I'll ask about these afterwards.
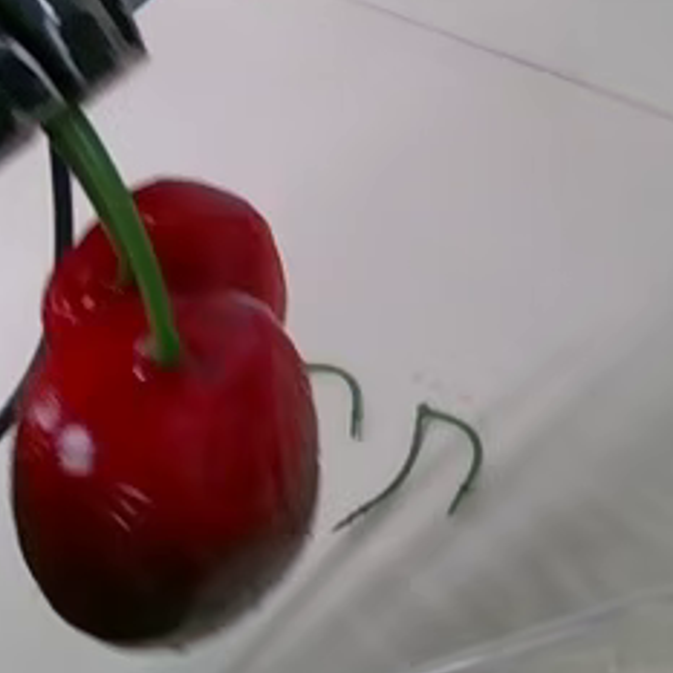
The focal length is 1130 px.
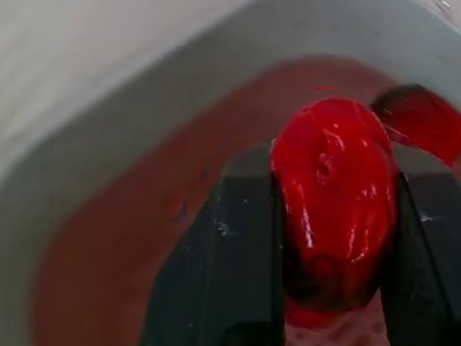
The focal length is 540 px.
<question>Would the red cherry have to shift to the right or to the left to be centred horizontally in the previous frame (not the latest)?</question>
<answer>Right</answer>
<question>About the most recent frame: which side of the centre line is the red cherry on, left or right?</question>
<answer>Right</answer>
